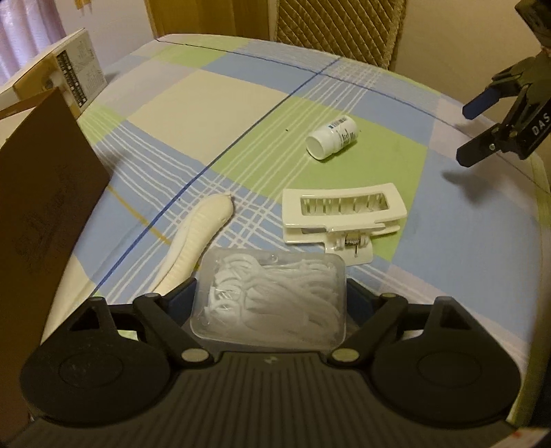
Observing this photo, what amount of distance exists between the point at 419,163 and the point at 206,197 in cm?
20.2

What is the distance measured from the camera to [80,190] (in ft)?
0.61

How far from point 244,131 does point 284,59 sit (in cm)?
19.4

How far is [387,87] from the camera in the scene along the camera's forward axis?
11.72 inches

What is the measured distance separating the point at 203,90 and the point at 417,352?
352 millimetres

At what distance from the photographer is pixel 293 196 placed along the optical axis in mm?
171

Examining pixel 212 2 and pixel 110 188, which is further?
pixel 212 2

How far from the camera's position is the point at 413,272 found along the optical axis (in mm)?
161

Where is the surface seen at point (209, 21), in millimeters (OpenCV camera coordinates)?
(-183, -587, 580)

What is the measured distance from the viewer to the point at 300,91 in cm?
29.1

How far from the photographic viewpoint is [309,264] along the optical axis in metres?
0.14

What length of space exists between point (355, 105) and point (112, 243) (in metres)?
0.29

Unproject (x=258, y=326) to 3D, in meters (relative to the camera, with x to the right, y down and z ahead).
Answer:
(-0.006, 0.055, 0.125)

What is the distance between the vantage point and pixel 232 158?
232 mm

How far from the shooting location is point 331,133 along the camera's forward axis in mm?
206

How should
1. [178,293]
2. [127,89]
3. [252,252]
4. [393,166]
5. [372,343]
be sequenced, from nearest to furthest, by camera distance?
[372,343] → [178,293] → [252,252] → [393,166] → [127,89]

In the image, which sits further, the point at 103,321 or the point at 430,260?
the point at 430,260
